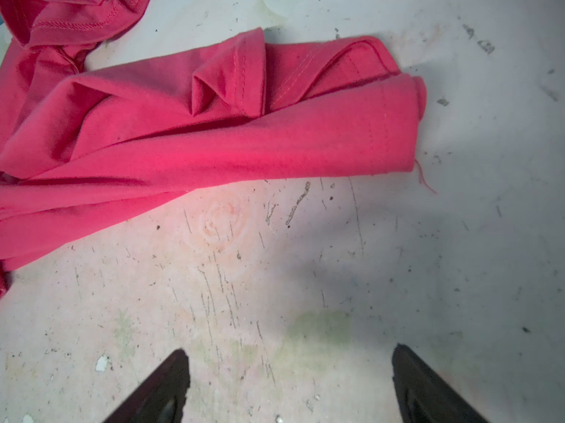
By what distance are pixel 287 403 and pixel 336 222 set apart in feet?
0.317

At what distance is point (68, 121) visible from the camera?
16.7 cm

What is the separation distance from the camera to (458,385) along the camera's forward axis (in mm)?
106

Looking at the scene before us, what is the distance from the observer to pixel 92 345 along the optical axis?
0.193 meters

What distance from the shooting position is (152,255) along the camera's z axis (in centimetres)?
18.5

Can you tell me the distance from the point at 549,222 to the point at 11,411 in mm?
405

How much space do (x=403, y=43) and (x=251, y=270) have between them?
155mm

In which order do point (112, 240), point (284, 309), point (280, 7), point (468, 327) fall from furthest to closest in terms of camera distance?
point (112, 240), point (280, 7), point (284, 309), point (468, 327)

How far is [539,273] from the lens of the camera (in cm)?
10.2

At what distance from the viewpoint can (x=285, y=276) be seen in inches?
5.68

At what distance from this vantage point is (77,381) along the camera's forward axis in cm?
19.3

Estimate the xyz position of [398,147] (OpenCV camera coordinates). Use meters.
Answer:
(0.056, -0.029, 0.118)

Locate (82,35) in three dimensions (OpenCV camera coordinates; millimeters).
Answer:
(-183, -151, 232)

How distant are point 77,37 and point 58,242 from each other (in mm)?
174

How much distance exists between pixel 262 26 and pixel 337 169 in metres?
0.128

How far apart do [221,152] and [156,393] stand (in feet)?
0.369

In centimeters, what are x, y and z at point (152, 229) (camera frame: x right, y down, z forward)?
(-10.0, 1.3, 19.0)

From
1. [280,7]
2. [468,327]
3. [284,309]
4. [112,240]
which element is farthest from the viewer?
[112,240]

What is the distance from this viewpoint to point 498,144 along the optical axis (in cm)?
11.7

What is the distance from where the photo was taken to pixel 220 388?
0.483ft

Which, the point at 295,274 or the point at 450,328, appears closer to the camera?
the point at 450,328

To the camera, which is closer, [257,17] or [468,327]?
[468,327]
